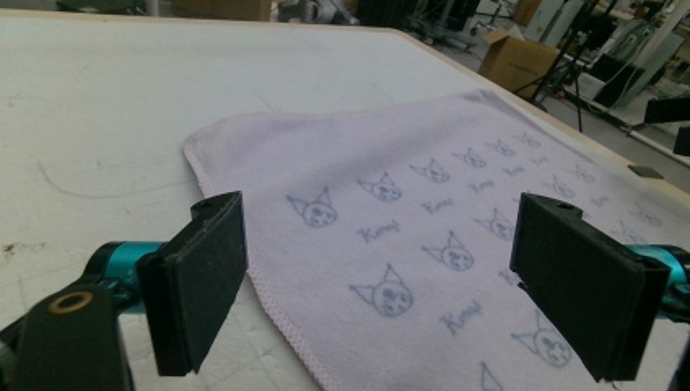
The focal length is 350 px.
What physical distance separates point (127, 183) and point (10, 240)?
5.1 cm

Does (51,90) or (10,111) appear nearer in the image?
(10,111)

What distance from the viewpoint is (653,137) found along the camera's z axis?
271.5cm

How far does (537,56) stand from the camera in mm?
2468

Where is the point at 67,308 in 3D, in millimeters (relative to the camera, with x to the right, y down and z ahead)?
(-45, 18, 57)

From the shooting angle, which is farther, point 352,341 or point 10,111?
point 10,111

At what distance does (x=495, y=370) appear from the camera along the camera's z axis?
15.6 cm

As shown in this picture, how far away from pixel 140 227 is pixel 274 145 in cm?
10.2

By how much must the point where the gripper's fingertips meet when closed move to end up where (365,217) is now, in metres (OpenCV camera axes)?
(0.002, 0.006, 0.096)

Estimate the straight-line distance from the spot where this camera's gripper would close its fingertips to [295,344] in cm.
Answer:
6.5

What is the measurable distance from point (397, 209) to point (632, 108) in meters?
3.72

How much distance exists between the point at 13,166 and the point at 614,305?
0.24 metres

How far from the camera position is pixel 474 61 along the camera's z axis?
2.93 m

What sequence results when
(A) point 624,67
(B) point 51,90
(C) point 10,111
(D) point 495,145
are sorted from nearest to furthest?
(C) point 10,111, (B) point 51,90, (D) point 495,145, (A) point 624,67

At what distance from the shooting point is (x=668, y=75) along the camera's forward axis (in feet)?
10.87

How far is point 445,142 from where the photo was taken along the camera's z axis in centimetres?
31.2

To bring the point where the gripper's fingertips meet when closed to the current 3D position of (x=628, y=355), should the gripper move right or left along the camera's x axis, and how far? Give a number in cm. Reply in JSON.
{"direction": "right", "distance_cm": 4.1}

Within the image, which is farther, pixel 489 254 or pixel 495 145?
pixel 495 145

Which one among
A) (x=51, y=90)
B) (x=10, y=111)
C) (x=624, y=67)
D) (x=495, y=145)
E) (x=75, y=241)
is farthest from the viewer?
(x=624, y=67)

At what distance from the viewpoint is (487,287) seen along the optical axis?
19.3cm

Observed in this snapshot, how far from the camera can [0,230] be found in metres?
0.14

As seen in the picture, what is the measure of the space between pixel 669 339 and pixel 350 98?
281 mm

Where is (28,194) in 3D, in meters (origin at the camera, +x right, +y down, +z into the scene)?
(-0.144, 0.000, 0.159)

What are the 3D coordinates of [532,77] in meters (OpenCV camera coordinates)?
(1.366, -0.859, 2.555)

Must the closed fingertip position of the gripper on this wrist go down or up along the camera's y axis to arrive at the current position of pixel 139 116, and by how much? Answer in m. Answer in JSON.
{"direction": "up", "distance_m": 0.058}

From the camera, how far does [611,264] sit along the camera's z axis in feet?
0.21

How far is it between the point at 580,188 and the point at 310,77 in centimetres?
27.1
